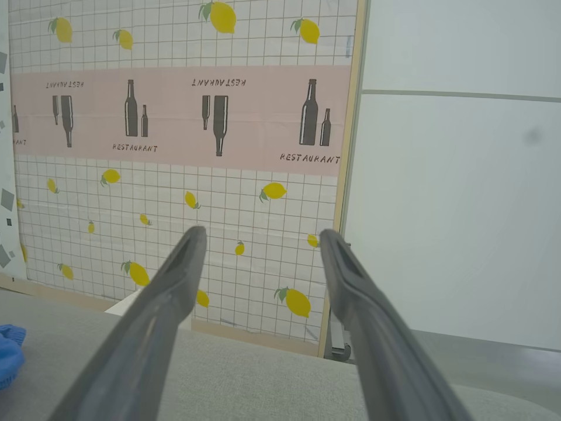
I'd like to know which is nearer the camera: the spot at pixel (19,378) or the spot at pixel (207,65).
the spot at pixel (19,378)
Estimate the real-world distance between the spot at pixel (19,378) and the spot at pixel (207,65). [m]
0.858 metres
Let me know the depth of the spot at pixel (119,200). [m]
0.984 metres
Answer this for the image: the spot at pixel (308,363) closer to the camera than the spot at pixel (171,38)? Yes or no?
yes
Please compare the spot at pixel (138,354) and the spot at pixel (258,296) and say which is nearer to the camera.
the spot at pixel (138,354)
